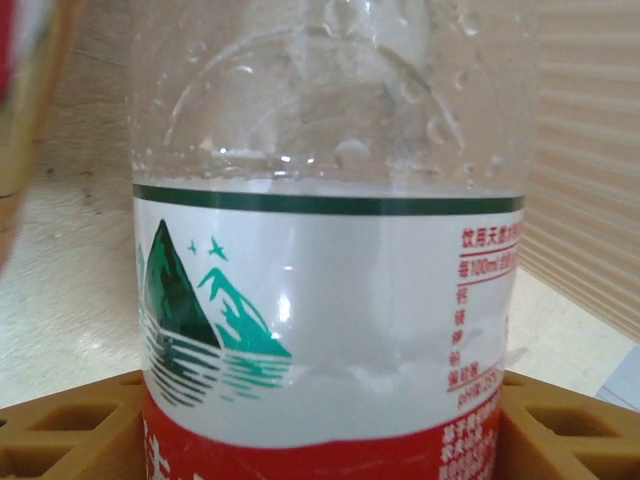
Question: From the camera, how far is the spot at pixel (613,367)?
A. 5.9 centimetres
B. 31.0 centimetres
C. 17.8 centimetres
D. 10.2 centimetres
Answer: B

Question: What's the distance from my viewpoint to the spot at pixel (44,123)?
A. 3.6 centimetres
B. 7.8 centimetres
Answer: B

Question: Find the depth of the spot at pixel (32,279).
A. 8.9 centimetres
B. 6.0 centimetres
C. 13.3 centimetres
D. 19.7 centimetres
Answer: A

